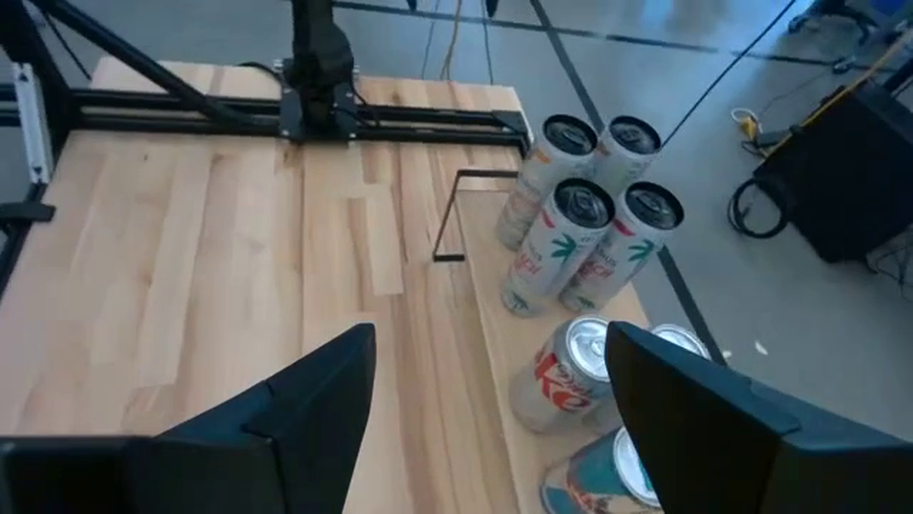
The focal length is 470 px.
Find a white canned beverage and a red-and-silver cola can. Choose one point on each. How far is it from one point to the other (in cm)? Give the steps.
White canned beverage: pixel (629, 144), depth ≈ 45.1 cm
Red-and-silver cola can: pixel (559, 384), depth ≈ 35.5 cm
Offset in the image plane ≈ 22.6 cm
Depth offset = 45.1 − 35.5 = 9.6 cm
Total distance = √(offset in the image plane² + depth offset²) = √(22.6² + 9.6²) = 24.6 cm
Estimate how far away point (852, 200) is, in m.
2.073
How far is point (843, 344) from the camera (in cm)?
191.9
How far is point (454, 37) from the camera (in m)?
2.446
